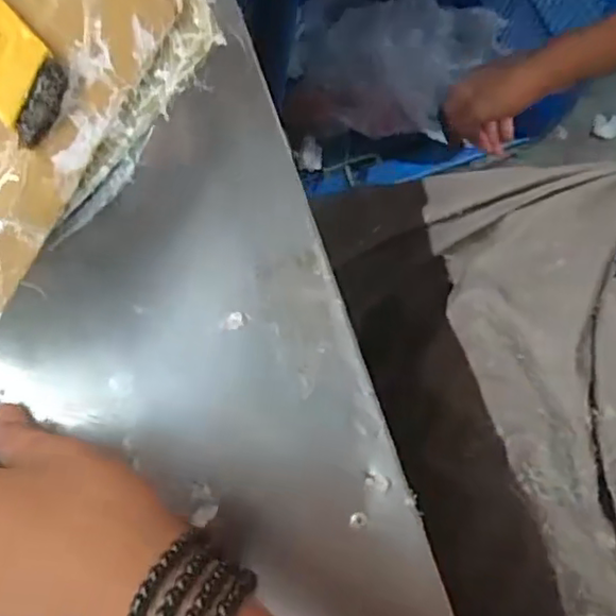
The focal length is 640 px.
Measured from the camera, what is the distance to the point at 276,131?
0.341 meters

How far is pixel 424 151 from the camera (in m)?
1.121

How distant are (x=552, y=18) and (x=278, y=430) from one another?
0.901 metres

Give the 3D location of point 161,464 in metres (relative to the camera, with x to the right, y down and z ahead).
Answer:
(-0.070, 0.075, 0.309)

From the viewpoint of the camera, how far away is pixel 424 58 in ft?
3.465

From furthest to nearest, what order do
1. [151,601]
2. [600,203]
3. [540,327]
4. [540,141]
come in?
[540,141]
[600,203]
[540,327]
[151,601]

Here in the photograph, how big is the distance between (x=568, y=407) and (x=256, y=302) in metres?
0.196

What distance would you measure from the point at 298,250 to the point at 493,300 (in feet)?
0.492

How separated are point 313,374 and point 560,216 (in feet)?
0.780

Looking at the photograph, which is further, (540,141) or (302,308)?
(540,141)

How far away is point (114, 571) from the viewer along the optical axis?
0.222 meters

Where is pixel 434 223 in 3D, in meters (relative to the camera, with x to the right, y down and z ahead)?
(0.093, -0.063, 0.476)

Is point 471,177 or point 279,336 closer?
point 279,336

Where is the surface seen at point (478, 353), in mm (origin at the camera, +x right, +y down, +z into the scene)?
(112, 29, 435)

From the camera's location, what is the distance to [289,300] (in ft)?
1.053

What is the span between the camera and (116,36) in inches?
10.45

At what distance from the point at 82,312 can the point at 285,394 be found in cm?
11.0

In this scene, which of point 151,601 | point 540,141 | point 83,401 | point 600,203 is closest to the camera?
point 151,601

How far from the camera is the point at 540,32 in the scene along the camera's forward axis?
1008 mm

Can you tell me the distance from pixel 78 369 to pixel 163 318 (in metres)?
0.048

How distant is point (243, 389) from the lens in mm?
314

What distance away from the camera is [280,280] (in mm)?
322

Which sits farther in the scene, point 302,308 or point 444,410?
point 444,410
